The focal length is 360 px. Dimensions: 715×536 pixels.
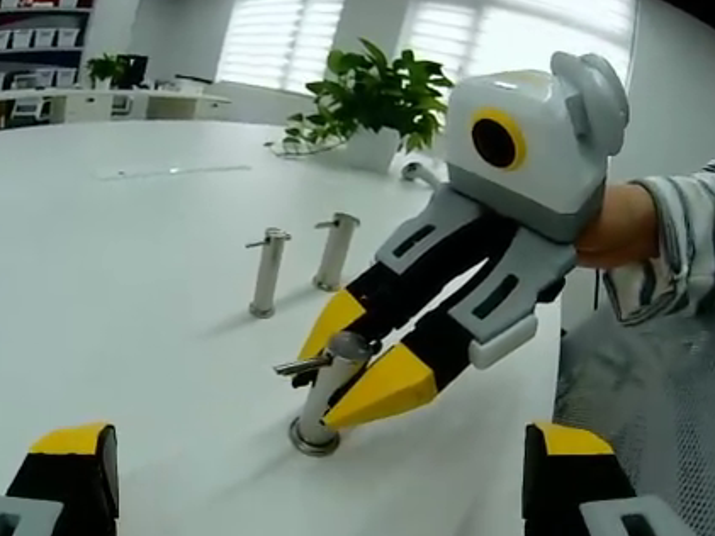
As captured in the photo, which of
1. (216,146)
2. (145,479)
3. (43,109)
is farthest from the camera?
(43,109)

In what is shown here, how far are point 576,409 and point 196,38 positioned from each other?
5.34 metres

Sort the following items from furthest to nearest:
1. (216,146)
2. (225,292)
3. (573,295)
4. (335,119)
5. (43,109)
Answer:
(43,109) > (573,295) > (335,119) > (216,146) > (225,292)

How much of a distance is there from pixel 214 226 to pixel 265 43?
3844mm

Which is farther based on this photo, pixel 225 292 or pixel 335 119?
pixel 335 119

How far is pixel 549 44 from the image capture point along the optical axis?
1.94 meters

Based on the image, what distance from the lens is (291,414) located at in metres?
0.18

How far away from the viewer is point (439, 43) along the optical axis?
2347mm

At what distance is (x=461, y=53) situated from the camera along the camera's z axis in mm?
2289

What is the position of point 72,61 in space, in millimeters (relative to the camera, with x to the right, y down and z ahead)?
(-3595, -2761, 2988)

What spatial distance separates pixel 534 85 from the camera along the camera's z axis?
118 millimetres

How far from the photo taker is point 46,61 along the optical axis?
267.8 centimetres

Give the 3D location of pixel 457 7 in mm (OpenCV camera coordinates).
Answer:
(846, -2009, 2191)

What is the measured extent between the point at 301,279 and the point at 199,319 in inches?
4.33

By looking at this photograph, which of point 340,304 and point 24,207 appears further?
point 24,207

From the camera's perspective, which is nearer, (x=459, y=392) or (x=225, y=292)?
(x=459, y=392)

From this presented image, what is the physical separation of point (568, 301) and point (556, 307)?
210.6 cm

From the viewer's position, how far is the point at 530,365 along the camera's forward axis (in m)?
0.30

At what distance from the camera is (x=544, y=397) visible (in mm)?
258

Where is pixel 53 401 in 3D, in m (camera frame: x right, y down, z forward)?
(-0.150, 0.068, 0.123)

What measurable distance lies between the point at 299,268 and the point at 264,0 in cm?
426.5

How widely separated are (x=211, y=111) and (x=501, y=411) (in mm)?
3418

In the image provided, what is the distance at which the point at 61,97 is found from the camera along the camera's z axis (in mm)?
1837
